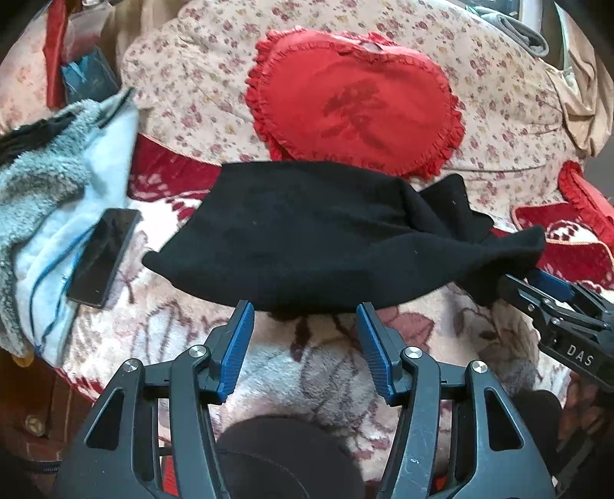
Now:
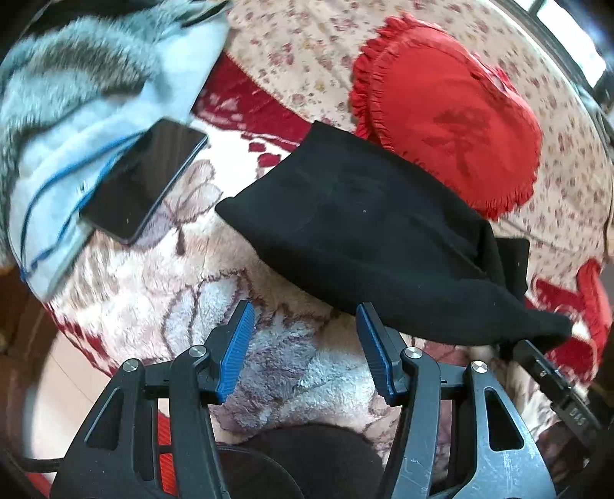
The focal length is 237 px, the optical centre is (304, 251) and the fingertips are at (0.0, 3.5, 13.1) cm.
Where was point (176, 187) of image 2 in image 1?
[125, 257]
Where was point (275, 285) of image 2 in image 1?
[196, 305]
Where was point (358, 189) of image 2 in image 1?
[267, 205]
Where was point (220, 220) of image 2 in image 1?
[150, 271]
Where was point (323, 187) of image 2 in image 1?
[232, 215]
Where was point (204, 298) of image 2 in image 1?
[151, 328]
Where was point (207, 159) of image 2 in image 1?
[141, 229]
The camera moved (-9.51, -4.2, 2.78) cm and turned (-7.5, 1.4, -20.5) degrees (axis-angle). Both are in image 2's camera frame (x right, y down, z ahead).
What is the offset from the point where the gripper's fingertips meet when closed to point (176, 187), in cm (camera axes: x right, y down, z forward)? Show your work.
In image 1: (125, 257)
Lens distortion: too large to triangulate
Depth: about 20.1 cm
Right of the camera: about -12.4 cm
Down from the camera: about -6.2 cm
From the fingertips = (right, down, depth) - fingertips = (-12.4, -6.2, 20.1) - (0.0, 3.5, 13.1) = (-12.4, -9.7, 7.0) cm
Between the fingers? no
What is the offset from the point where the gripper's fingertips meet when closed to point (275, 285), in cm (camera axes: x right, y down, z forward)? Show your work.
In image 1: (196, 305)
Lens distortion: too large to triangulate
Depth: about 18.3 cm
Right of the camera = (x - centre x) * depth / focal length = (275 - 304) * 18.3 / 237 = -2.2 cm
Down from the camera = (y - centre y) * depth / focal length = (285 - 251) * 18.3 / 237 = 2.6 cm
From the fingertips = (right, down, depth) - fingertips = (-2.2, 2.6, 18.3) - (0.0, 3.5, 13.1) = (-2.2, -0.9, 5.2) cm
Between the fingers? no
